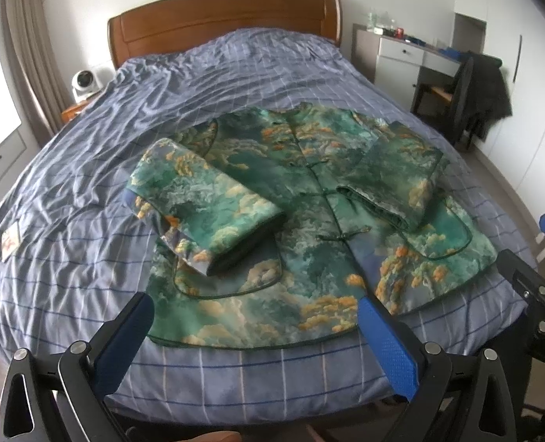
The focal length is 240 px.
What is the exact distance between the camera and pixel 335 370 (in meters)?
0.240

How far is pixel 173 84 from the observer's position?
1.024m

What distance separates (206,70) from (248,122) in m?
0.974

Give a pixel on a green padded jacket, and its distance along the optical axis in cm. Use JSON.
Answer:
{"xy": [308, 250], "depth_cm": 30.5}

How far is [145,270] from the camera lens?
0.314 m

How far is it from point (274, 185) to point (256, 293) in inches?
7.72

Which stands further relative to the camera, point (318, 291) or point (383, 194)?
point (383, 194)

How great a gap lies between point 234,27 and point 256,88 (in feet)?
3.874

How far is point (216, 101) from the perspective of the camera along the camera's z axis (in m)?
0.752

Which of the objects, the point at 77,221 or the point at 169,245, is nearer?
the point at 169,245

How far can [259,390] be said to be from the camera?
228 mm

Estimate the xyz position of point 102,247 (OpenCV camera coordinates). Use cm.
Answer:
(-28.9, 4.4, 33.8)

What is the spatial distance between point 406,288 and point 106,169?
64.8cm

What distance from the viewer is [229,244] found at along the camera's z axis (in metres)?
0.288

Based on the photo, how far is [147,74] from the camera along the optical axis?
1.220 m

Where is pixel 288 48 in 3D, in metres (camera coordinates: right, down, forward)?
(0.130, -1.140, 1.300)

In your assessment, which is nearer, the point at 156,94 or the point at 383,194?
the point at 383,194

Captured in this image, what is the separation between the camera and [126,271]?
0.313 metres
